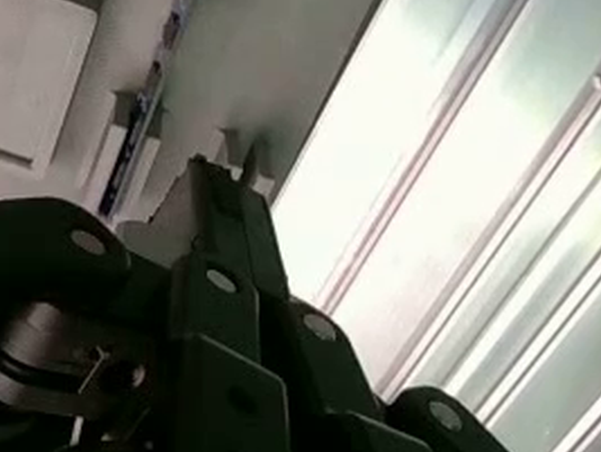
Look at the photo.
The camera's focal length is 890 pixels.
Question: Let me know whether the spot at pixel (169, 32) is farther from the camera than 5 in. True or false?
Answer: true

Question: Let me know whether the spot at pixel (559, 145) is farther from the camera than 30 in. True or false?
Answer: false

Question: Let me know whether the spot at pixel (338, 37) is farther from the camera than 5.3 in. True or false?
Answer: true

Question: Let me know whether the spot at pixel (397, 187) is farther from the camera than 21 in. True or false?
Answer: false

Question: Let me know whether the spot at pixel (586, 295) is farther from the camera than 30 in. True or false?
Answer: false

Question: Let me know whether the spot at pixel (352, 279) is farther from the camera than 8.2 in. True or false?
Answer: true

